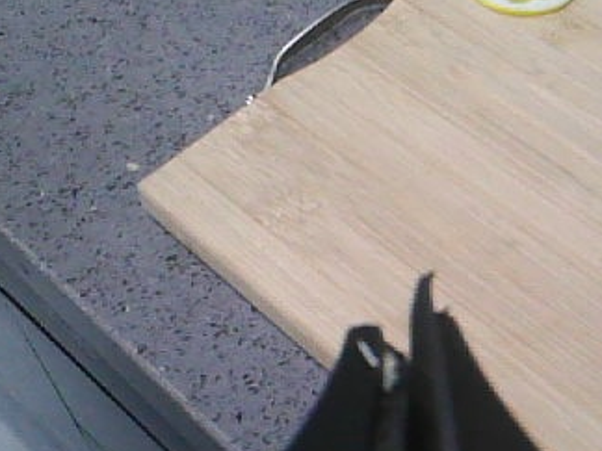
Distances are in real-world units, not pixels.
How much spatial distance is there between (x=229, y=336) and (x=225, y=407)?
2.7 cm

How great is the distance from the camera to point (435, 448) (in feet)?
0.288

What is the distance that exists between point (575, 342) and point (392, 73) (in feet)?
0.469

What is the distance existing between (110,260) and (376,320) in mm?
109

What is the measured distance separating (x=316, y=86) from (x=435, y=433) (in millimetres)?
312

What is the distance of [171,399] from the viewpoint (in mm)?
335

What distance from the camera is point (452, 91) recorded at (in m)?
0.386

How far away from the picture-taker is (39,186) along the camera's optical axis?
15.28 inches

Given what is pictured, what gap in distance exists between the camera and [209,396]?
332 millimetres

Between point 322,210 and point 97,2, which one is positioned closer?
point 322,210

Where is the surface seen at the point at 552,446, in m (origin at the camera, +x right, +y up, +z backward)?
(0.081, -0.071, -0.297)

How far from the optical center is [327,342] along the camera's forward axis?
32.5 centimetres

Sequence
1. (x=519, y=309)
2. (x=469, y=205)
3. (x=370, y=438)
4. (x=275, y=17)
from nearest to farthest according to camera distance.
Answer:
1. (x=370, y=438)
2. (x=519, y=309)
3. (x=469, y=205)
4. (x=275, y=17)

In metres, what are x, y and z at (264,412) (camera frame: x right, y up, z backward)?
(-0.012, -0.064, -0.327)

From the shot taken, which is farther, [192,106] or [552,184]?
[192,106]

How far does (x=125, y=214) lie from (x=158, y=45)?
97 millimetres

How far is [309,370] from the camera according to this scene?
335 millimetres

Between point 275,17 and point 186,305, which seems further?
point 275,17

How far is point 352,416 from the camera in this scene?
0.093m

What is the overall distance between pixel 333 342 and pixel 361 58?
0.138 m

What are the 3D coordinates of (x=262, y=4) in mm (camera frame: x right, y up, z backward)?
(-19, 108, -446)

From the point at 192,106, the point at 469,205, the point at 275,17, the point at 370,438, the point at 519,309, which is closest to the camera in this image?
the point at 370,438

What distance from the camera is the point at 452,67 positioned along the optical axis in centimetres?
39.4
